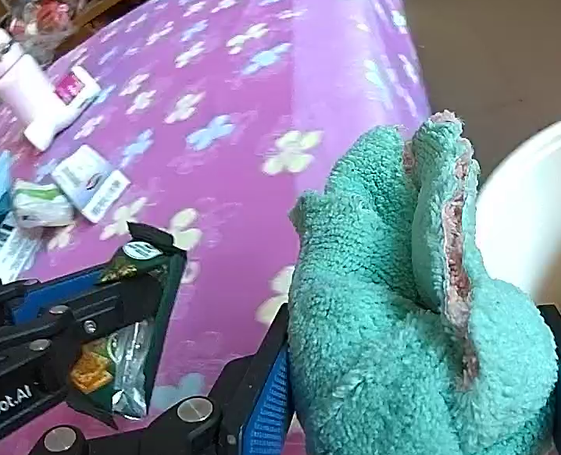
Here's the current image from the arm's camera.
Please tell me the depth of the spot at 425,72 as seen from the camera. About 101.4 cm from the camera.
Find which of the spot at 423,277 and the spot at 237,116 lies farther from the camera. I think the spot at 237,116.
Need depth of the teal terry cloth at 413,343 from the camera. Around 8.5 cm.
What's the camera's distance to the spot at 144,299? Roughly 18.2 cm from the viewpoint.
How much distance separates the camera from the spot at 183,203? Looks like 33.0 cm.
